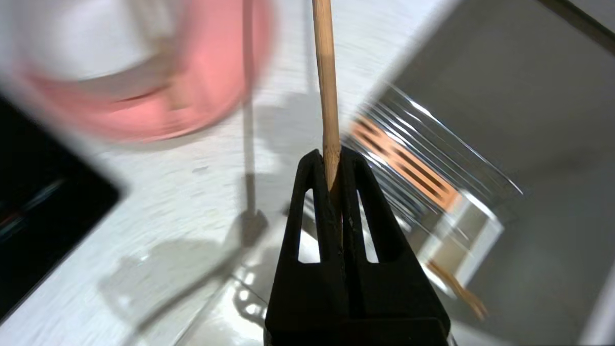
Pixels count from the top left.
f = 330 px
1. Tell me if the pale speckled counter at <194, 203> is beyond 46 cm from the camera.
No
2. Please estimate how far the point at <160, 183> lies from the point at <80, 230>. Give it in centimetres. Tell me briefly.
About 6.6 cm apart.
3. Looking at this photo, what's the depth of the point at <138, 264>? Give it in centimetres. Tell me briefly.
I'd say 24.9 cm.
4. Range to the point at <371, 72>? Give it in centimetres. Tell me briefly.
Close to 28.9 cm.
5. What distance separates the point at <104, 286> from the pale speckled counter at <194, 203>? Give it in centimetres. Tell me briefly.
That's roughly 8.8 cm.
